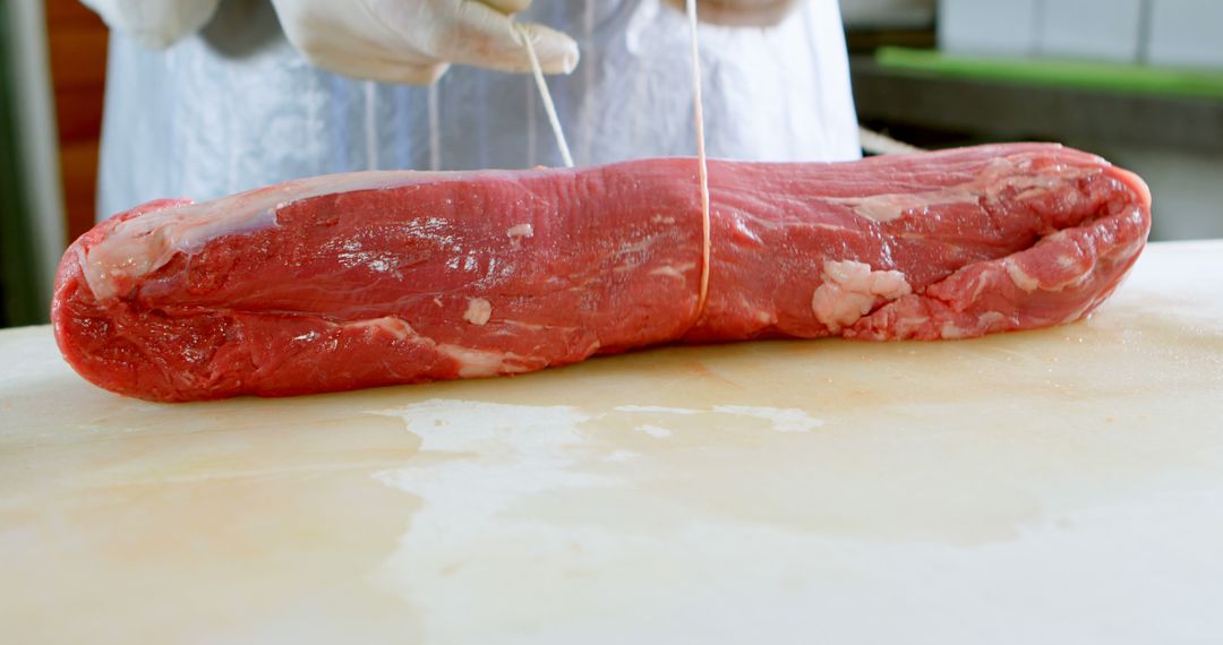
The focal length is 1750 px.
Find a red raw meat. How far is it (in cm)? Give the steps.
Position in the image: (581, 269)
Endpoints: (52, 312), (1146, 225)
Span in pixels = √((1146 - 52)² + (312 - 225)²) = 1097 px
Actual span ≈ 44.0 cm
Distance from the camera = focal length · actual span / span in pixels = 1750 · 44.0 / 1097 = 70.2 cm
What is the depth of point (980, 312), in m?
0.733
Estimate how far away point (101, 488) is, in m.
0.602
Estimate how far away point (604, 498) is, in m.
0.586
